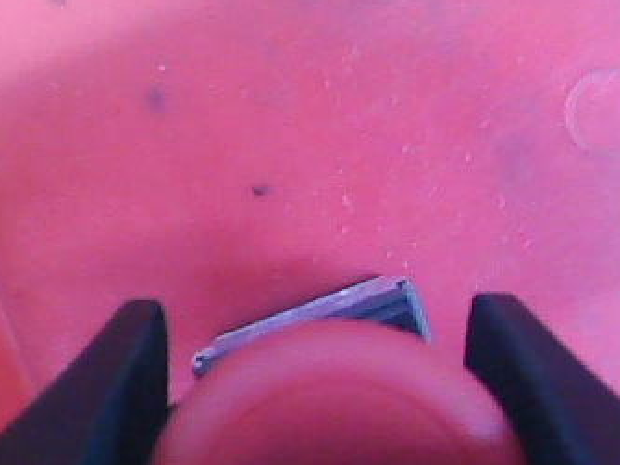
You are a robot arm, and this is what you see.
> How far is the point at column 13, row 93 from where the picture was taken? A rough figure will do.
The distance from the camera to the point at column 13, row 93 is 0.17 m.
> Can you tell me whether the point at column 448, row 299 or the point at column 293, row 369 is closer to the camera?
Between the point at column 448, row 299 and the point at column 293, row 369, the one closer to the camera is the point at column 293, row 369.
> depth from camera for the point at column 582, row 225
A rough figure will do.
The depth at the point at column 582, row 225 is 0.17 m.
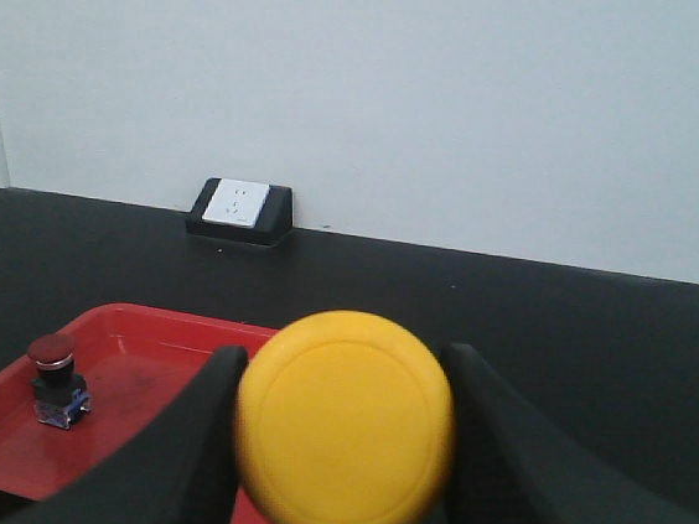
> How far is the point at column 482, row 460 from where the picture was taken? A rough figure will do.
The distance from the camera to the point at column 482, row 460 is 0.09 m.
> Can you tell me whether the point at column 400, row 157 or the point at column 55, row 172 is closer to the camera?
Between the point at column 400, row 157 and the point at column 55, row 172, the one closer to the camera is the point at column 400, row 157.
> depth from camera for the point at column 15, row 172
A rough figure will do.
The depth at the point at column 15, row 172 is 1.14 m.
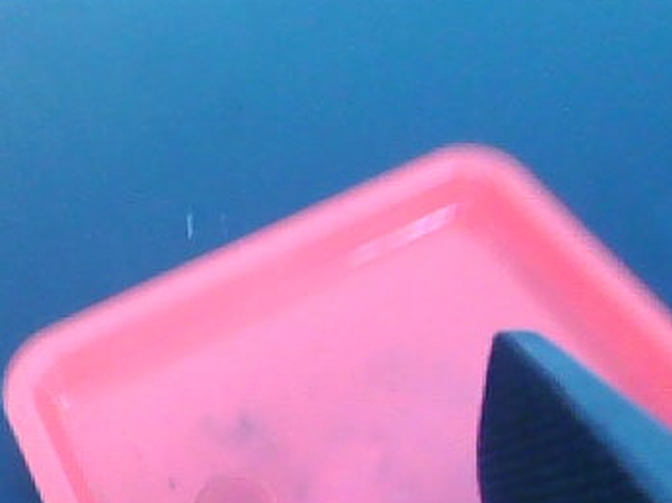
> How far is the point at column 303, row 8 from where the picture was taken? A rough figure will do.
The distance from the camera to the point at column 303, row 8 is 0.74 m.
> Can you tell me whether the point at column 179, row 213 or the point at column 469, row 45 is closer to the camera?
Between the point at column 179, row 213 and the point at column 469, row 45, the one closer to the camera is the point at column 179, row 213.
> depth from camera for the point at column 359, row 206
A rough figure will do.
The depth at the point at column 359, row 206 is 0.58 m.
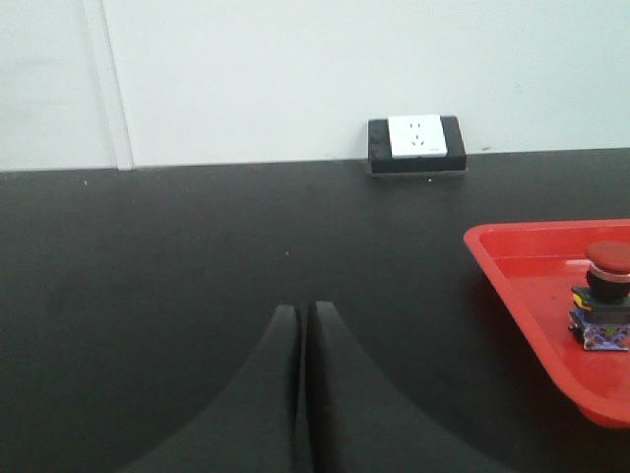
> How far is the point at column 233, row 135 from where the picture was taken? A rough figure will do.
The distance from the camera to the point at column 233, row 135 is 0.86 m.
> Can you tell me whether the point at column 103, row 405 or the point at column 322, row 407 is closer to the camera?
Between the point at column 103, row 405 and the point at column 322, row 407, the one closer to the camera is the point at column 322, row 407.
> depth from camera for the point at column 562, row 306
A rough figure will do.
The depth at the point at column 562, row 306 is 0.42 m.
